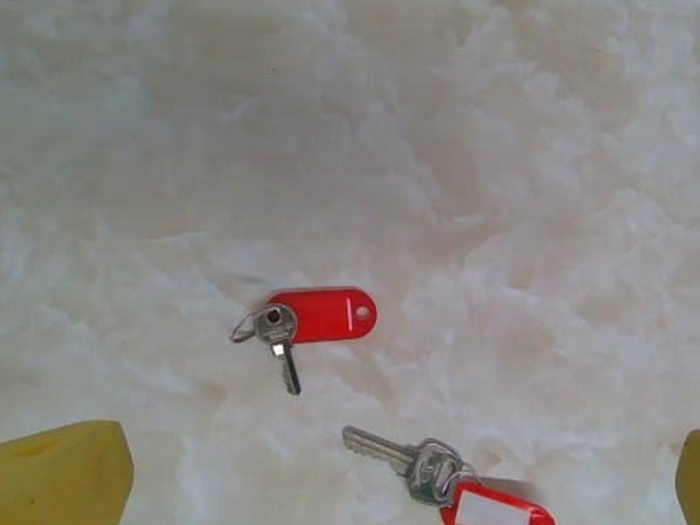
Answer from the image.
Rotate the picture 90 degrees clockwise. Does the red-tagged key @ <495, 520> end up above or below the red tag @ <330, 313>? Below
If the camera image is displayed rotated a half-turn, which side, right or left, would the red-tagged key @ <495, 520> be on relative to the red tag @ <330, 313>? Left
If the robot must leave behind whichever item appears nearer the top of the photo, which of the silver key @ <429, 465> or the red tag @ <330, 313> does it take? The silver key
